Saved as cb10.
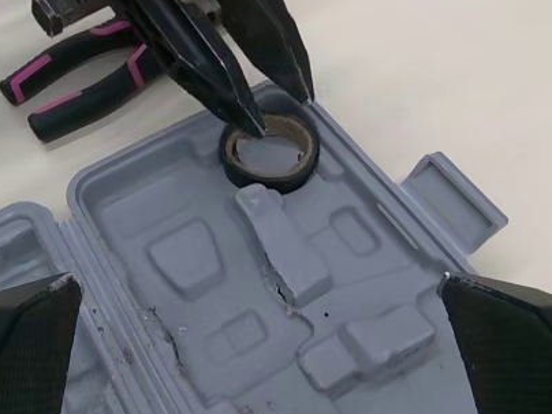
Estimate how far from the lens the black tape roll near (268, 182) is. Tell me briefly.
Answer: Maybe 0.233 m.
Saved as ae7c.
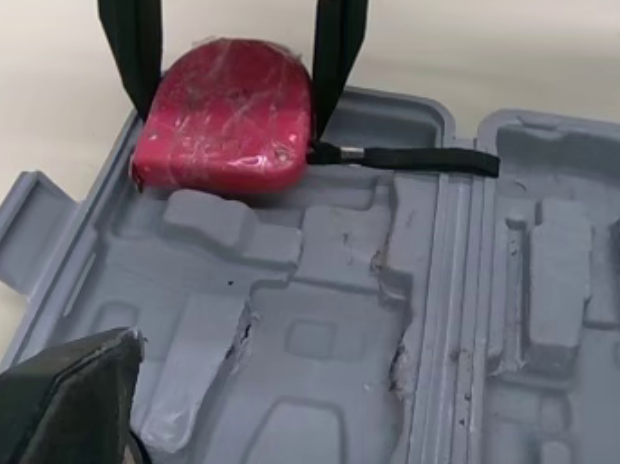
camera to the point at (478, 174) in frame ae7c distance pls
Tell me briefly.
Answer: Close to 0.250 m.
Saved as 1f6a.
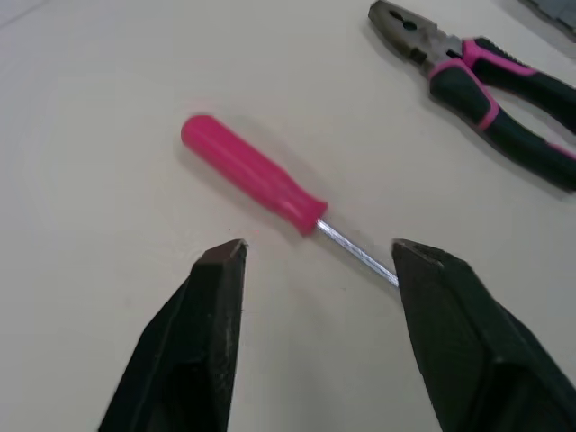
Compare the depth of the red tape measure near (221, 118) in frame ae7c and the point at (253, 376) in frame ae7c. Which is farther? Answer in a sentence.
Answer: It's the red tape measure near (221, 118) in frame ae7c.
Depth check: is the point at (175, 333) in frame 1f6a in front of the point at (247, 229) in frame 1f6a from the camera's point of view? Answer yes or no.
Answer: Yes
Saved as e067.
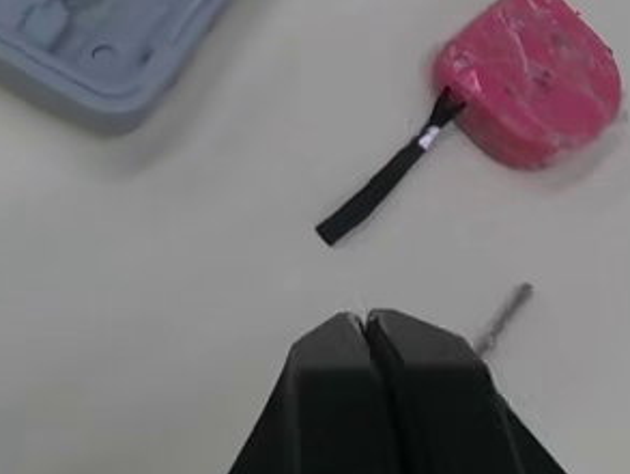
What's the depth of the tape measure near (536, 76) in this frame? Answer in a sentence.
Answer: The camera is 0.284 m from the tape measure near (536, 76).
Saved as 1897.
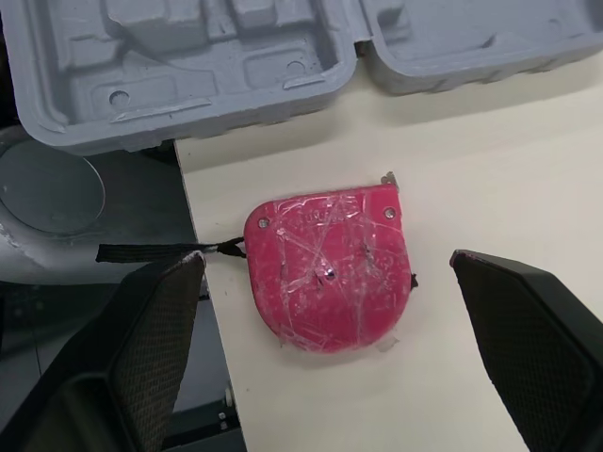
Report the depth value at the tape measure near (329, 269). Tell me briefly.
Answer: Looks like 0.127 m.
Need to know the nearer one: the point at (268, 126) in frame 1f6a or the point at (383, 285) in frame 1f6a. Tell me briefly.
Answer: Looks like the point at (383, 285) in frame 1f6a.
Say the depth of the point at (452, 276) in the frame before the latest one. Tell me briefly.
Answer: About 0.266 m from the camera.
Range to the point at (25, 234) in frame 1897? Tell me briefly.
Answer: About 0.205 m from the camera.
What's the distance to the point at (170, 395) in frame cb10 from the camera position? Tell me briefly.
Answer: 0.184 m.
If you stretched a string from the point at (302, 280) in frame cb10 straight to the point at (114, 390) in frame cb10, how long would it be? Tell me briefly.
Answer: Around 0.082 m.
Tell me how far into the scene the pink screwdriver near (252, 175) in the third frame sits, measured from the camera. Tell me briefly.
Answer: 0.170 m from the camera.
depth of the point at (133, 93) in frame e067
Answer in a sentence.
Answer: That's 0.235 m.
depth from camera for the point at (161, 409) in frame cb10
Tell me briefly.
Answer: Roughly 0.180 m.
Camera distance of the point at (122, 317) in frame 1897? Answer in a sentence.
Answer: I'd estimate 0.063 m.
